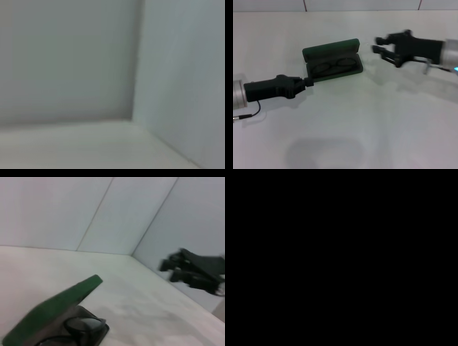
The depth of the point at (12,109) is 81.0 cm.
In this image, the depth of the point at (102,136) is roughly 80.9 cm.
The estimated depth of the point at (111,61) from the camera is 87.7 cm.
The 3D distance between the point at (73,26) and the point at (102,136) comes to 22.1 cm.
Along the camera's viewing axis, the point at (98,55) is 85.7 cm out.
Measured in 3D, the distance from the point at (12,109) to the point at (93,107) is 17.4 cm.
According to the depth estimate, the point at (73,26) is 80.9 cm from the camera.
